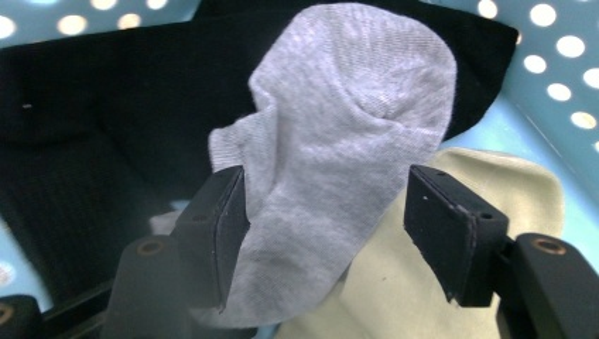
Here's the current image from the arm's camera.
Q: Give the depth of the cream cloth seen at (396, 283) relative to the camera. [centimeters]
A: 13.7 cm
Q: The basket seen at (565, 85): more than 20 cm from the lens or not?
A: no
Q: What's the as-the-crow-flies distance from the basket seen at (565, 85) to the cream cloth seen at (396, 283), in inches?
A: 4.2 in
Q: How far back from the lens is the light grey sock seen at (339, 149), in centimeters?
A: 12.0 cm
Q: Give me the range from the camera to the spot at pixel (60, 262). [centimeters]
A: 10.6 cm
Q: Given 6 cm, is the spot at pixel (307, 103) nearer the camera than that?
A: no
